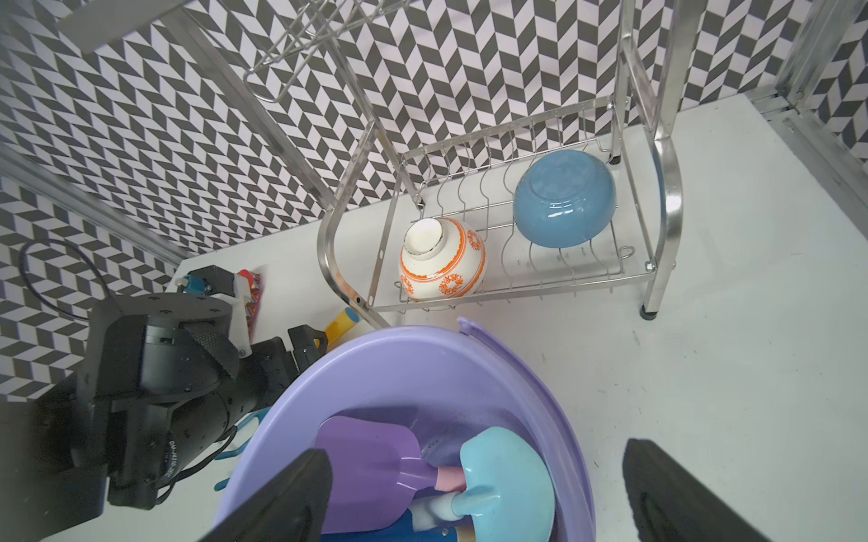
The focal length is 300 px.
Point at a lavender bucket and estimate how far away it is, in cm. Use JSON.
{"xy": [422, 366], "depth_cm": 22.4}
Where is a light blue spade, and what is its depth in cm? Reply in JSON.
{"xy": [507, 474], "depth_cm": 20.1}
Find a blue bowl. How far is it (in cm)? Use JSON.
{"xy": [563, 200], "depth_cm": 30.8}
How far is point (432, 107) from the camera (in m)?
0.457
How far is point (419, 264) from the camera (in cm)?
32.4
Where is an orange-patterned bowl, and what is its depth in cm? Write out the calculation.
Pixel: (441, 262)
Edges: (400, 261), (485, 256)
Span in pixels = √((485 − 400)² + (261 − 256)²) = 85 px
True span ≈ 9.6 cm
Distance = focal length × true span ÷ span in pixels = 300 × 9.6 ÷ 85 = 33.9 cm
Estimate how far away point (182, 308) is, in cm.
22.6
